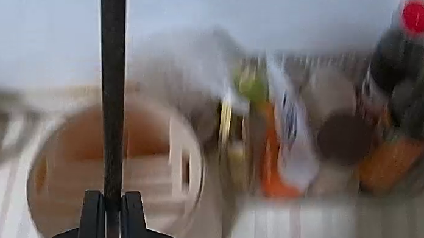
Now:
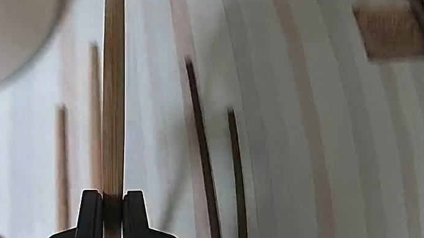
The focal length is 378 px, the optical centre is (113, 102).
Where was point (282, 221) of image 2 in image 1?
out of view
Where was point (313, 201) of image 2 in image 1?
out of view
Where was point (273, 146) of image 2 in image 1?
out of view
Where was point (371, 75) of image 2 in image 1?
out of view
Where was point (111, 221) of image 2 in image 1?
on the gripper
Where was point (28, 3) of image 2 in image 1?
out of view
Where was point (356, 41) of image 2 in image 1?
out of view
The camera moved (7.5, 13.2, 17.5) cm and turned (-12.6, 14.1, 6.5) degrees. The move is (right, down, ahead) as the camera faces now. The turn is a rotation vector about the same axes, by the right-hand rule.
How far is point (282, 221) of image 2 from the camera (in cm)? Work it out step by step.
Same point in image 1: out of view, so can't triangulate
Depth ≈ 22.4 cm
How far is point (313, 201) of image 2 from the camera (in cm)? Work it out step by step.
Same point in image 1: out of view, so can't triangulate
Depth ≈ 22.5 cm
